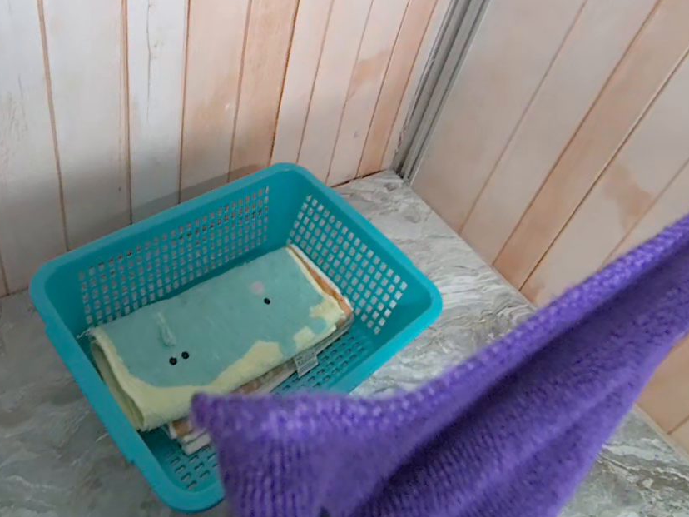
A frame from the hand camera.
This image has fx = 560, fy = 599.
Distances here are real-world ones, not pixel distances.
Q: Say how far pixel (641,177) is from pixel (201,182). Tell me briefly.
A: That's roughly 55 centimetres.
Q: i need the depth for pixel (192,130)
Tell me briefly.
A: It's 63 centimetres away.
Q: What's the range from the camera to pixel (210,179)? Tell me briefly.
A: That's 70 centimetres.
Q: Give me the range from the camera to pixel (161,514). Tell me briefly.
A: 50 centimetres, roughly.
